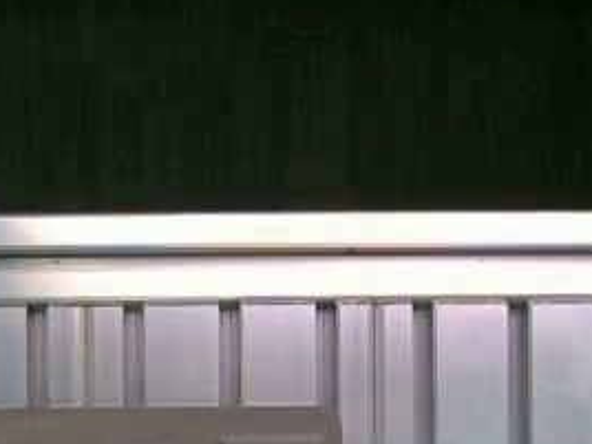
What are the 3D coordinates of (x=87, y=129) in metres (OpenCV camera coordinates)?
(-0.276, -0.120, 1.167)

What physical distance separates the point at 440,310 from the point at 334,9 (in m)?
0.91

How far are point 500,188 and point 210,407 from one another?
0.92 m

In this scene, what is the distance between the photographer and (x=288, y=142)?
1186 mm

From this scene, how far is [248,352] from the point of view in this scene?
355 mm

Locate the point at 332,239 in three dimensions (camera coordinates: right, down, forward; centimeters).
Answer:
(1.5, 0.8, 36.3)

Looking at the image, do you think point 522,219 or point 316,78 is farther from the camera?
point 316,78

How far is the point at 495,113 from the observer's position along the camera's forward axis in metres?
1.22

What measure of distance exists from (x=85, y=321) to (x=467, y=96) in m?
0.94

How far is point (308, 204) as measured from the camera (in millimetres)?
1176

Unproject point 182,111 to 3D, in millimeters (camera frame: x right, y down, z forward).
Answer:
(-152, -143, 1180)

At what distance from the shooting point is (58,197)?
115.2 centimetres

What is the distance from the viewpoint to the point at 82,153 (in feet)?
3.81

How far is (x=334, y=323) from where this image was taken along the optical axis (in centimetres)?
36.1

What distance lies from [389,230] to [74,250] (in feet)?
0.42

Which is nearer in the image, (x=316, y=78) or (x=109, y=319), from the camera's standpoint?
(x=109, y=319)

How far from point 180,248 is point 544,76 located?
973 mm

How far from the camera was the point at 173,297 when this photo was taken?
35.6 centimetres

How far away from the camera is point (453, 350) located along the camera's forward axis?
36.1 centimetres

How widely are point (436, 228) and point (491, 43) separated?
3.016 ft
